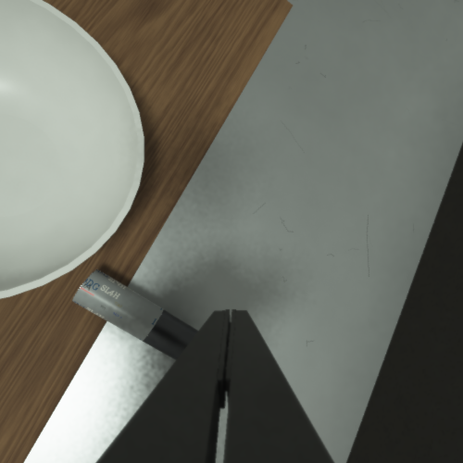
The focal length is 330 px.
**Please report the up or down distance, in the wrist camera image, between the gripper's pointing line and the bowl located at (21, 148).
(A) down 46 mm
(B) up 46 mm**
B

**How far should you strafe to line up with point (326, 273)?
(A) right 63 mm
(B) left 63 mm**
A

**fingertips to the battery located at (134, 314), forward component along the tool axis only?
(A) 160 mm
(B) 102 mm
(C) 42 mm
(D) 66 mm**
C

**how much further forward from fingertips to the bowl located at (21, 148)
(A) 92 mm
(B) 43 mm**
A

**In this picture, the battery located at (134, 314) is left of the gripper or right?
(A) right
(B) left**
B

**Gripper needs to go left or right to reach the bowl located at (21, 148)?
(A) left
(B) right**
A

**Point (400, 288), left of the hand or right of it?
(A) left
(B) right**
B

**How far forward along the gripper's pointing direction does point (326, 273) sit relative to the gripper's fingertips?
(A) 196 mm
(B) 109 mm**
B

